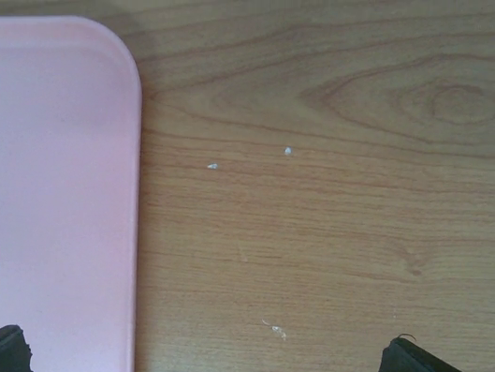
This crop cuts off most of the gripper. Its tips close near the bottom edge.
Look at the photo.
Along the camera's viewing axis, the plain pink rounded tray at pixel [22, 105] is 18.1 cm out.
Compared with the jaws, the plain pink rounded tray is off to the left.
